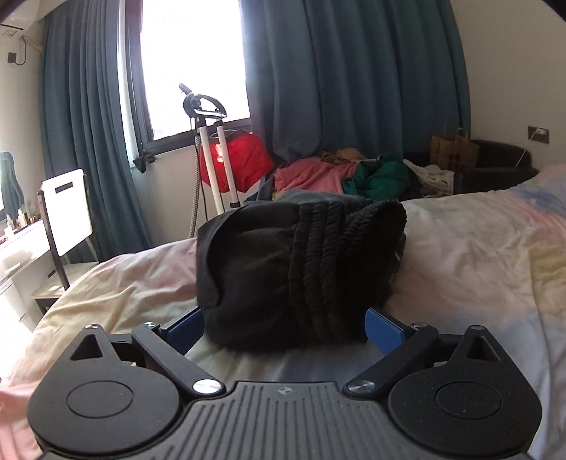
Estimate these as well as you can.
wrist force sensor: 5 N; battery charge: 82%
Is it more than 70 cm from the camera to point <118, 141>? Answer: yes
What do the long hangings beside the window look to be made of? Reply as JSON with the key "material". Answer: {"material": "fabric"}
What distance is there between the folded black garment at pixel <283, 276> and the point at pixel <455, 152> in centimetres? No need to be exact. Number only. Answer: 167
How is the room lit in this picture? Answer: Bright daylight from a window
I want the depth gap: how far behind the folded black garment at pixel <283, 276> is the white chair at pixel <67, 209> in centimetres? No need to be exact. Number only. Answer: 66
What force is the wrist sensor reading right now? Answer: The wrist force sensor reads 5 N.
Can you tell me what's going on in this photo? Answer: A gripper with two dark jaws with blue tips faces a dark garment on a bed, with a heap of clothes, a window and blue-grey curtains behind it.
What's the spatial distance between the white chair at pixel <67, 209> and point <118, 141> in centimetres? No need to be exact. Number only. Answer: 66
